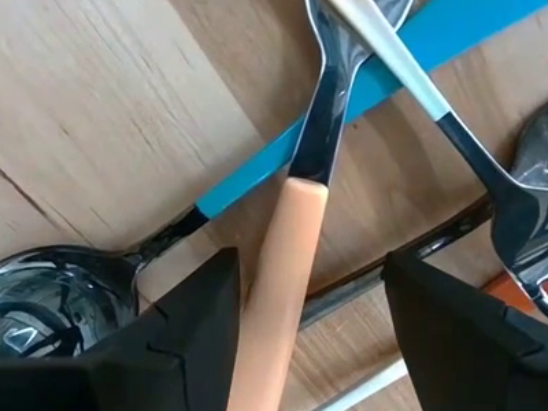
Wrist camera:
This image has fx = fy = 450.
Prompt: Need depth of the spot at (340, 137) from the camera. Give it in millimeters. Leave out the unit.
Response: 93

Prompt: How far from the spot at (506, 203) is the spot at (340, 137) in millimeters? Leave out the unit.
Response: 40

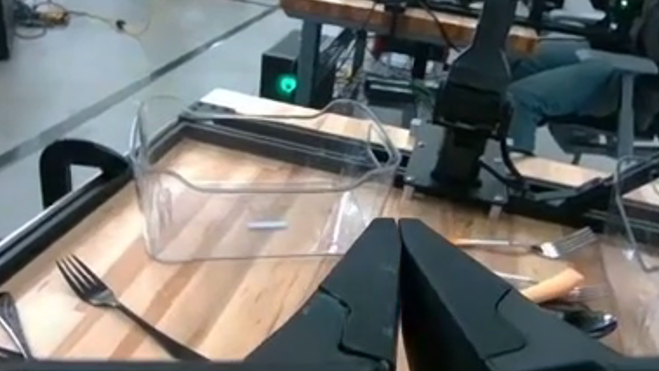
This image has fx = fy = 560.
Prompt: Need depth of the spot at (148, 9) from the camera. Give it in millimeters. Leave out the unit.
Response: 4557

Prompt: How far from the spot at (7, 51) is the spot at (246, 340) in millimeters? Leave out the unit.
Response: 3527

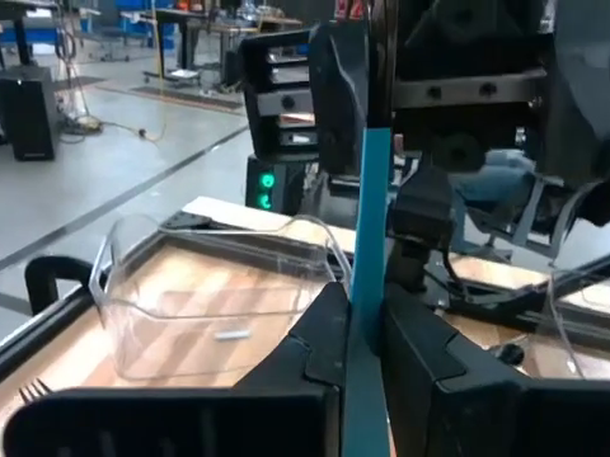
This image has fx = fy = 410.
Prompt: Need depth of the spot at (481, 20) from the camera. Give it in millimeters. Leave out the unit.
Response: 158

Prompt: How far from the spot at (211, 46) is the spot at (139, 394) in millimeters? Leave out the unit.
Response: 6119

